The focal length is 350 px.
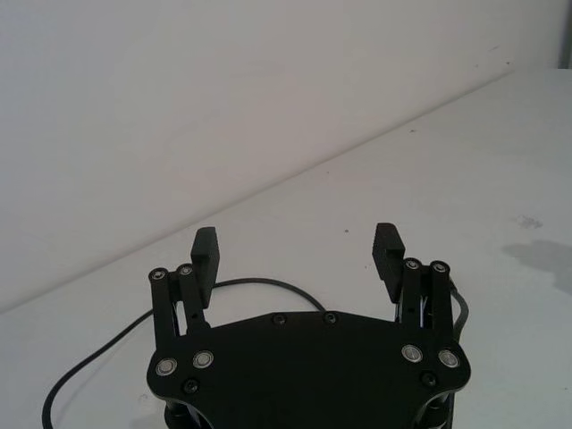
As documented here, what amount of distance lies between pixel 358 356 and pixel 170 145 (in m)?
0.40

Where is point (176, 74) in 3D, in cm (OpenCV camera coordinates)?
(-12.7, -16.5, 40.8)

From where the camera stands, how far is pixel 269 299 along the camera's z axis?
0.34m

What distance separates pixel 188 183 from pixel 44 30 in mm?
220

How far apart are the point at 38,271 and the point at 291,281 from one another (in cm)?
31.1

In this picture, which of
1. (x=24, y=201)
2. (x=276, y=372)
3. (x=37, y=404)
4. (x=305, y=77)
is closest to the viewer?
(x=276, y=372)

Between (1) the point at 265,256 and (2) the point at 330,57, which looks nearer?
(1) the point at 265,256

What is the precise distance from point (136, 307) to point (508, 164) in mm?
531

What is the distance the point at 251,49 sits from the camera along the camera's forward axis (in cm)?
44.1

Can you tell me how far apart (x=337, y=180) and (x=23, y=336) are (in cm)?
43.1

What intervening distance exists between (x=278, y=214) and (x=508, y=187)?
30.2cm

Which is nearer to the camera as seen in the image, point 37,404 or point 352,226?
point 37,404

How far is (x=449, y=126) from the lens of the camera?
2.144 feet

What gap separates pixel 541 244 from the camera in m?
0.35

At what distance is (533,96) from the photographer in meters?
0.72

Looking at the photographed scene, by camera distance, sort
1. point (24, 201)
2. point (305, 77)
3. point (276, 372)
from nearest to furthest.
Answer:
point (276, 372) < point (24, 201) < point (305, 77)

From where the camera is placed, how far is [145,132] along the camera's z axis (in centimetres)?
42.1

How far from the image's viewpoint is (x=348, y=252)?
37.9cm

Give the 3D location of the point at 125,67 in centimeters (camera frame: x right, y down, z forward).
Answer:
(-17.3, -16.2, 37.9)

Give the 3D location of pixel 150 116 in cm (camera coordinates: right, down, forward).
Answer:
(-16.0, -11.8, 41.5)

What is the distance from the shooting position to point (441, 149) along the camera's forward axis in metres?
0.57

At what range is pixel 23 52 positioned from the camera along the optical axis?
0.33 metres

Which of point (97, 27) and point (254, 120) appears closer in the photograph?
point (97, 27)
